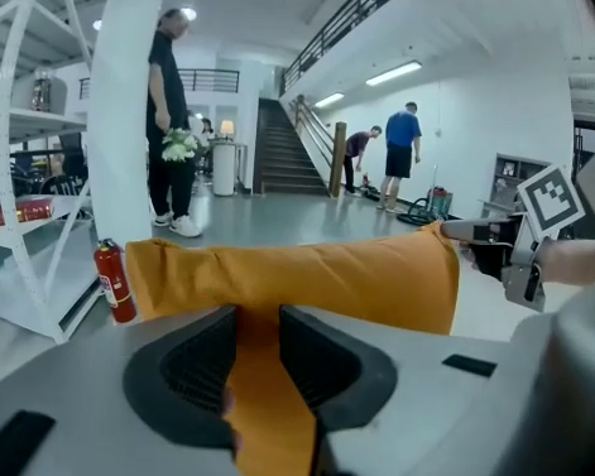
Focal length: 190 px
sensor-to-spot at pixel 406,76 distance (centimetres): 264
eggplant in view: 0.
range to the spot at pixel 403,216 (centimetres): 233
